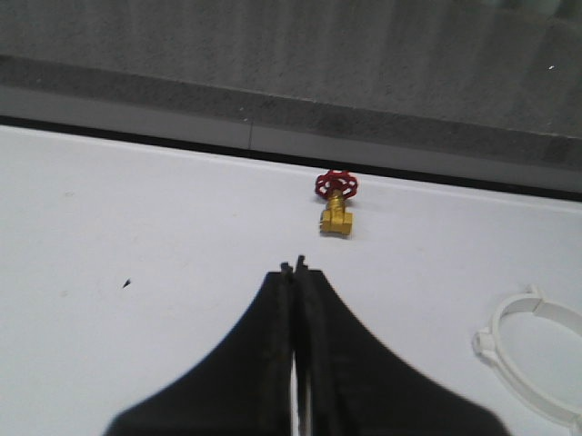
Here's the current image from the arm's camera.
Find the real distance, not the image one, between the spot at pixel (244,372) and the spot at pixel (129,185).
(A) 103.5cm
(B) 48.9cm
B
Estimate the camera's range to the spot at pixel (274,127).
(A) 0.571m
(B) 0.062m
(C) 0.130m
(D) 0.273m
A
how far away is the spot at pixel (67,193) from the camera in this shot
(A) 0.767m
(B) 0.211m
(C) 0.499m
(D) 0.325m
C
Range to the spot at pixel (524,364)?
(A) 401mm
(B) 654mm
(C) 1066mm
A
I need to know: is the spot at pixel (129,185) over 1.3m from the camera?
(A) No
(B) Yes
A
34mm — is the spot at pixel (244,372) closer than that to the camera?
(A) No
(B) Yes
A
